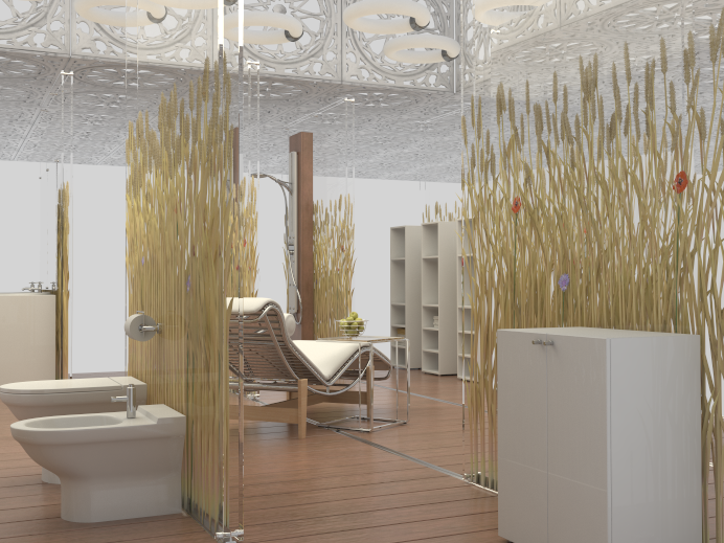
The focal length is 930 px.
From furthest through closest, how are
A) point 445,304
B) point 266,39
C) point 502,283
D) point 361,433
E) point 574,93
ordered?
point 445,304, point 266,39, point 361,433, point 502,283, point 574,93

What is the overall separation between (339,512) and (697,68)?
208 cm

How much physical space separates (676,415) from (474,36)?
2.00 meters

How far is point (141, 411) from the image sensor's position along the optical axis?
380 centimetres

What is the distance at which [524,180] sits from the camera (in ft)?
12.1

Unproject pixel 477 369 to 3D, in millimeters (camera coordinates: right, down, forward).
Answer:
(503, 427, 4020)

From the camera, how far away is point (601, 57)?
10.7ft

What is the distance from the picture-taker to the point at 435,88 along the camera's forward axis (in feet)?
30.5

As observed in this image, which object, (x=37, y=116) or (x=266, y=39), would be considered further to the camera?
(x=37, y=116)

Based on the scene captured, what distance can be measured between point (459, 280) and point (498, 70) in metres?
4.71

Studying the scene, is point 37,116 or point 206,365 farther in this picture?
point 37,116

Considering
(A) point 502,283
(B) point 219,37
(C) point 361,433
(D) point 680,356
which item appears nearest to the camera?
(D) point 680,356

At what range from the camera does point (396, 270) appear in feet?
32.1

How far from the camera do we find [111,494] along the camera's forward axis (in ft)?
11.6

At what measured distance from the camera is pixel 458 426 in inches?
226

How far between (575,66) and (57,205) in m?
5.40

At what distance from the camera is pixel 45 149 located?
870cm

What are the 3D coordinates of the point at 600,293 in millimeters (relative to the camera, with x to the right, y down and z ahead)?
(842, 78, 3259)

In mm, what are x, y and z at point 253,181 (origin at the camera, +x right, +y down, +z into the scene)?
(-836, -697, 7203)

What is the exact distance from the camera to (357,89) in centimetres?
912

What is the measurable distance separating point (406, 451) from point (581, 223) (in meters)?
1.99

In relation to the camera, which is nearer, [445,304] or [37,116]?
[445,304]

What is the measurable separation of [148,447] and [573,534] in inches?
64.4
